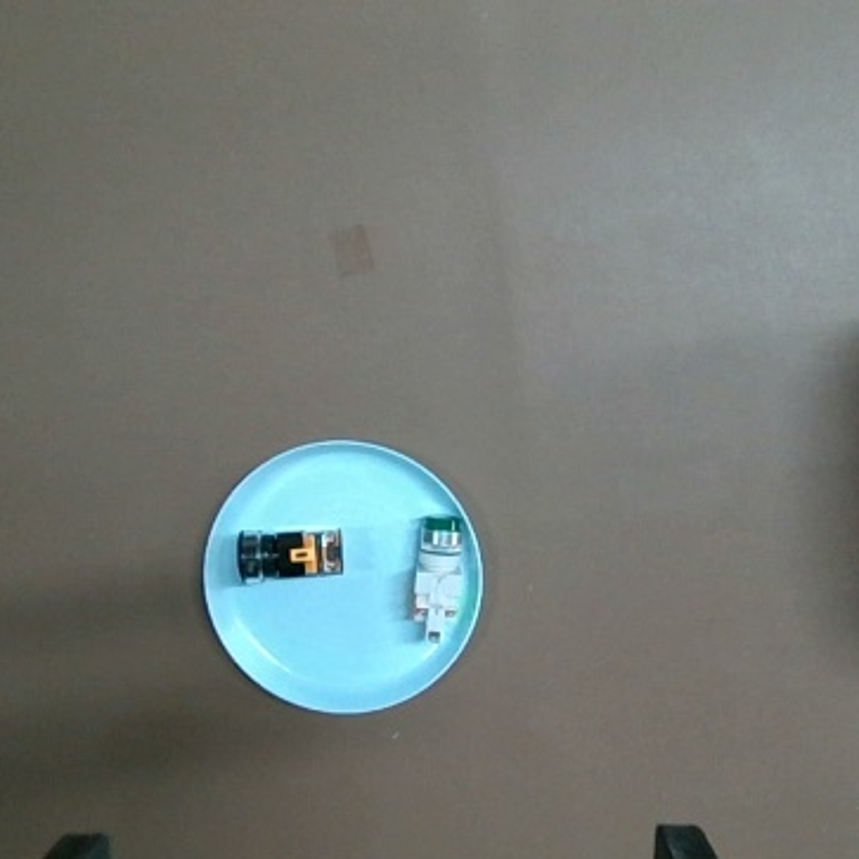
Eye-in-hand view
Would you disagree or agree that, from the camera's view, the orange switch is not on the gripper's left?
disagree

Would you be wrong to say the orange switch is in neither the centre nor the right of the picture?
no

